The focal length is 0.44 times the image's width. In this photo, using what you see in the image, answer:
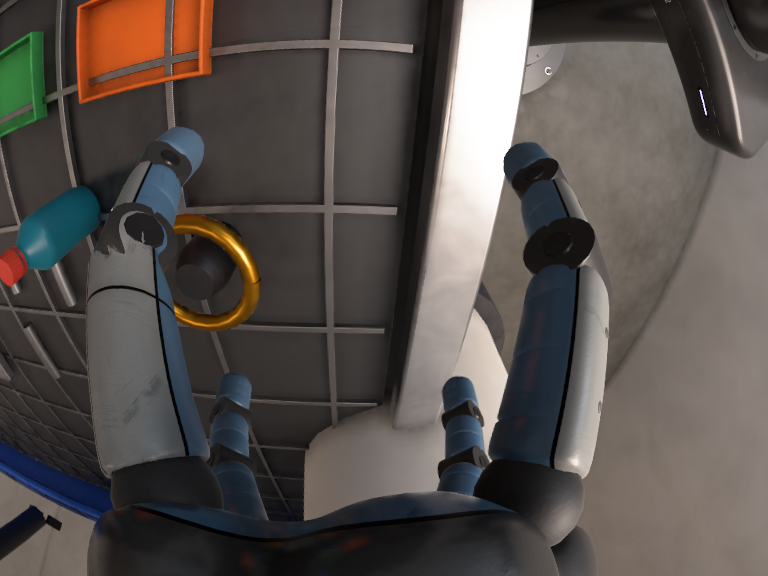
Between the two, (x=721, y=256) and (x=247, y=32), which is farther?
(x=721, y=256)

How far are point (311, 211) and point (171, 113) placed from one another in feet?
0.511

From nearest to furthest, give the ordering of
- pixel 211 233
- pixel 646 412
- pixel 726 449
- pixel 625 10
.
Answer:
pixel 211 233 → pixel 625 10 → pixel 726 449 → pixel 646 412

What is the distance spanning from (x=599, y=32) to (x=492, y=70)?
41.7cm

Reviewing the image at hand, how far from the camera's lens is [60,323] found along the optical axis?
32.8 cm

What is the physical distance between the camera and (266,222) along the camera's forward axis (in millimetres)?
293

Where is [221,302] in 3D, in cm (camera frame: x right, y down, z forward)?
(-18.0, 1.6, 34.0)

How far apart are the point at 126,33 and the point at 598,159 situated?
4.521 ft

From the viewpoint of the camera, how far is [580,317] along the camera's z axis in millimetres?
52

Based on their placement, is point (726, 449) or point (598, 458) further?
point (598, 458)

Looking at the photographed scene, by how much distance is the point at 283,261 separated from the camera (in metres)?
0.318

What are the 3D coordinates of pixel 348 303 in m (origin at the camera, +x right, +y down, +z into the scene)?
(-0.038, 0.016, 0.353)

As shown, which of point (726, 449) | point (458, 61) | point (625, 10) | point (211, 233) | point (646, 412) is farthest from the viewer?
point (646, 412)

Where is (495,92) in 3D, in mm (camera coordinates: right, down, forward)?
(79, -139, 201)

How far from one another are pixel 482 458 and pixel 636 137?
1447 millimetres

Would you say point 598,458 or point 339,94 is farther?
point 598,458

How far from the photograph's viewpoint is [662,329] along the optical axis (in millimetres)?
1451

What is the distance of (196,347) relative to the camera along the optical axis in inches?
14.84

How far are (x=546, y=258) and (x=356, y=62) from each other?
237 millimetres

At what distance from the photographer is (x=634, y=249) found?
1277 millimetres

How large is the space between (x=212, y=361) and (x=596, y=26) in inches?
30.12

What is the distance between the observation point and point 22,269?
16.3 centimetres

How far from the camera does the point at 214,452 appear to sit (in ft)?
0.370
